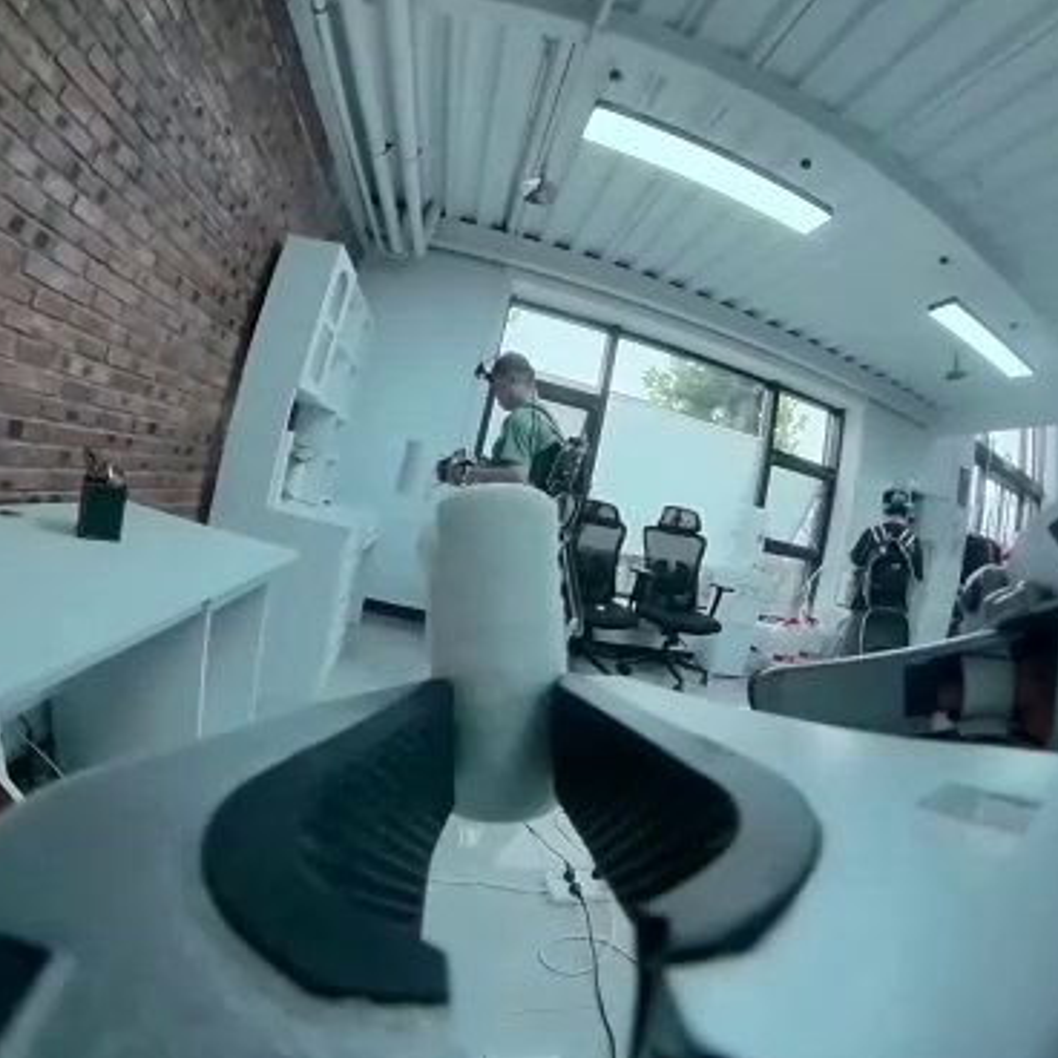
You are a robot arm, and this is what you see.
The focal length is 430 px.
Measured across, the small cylinder comes to 34 millimeters.
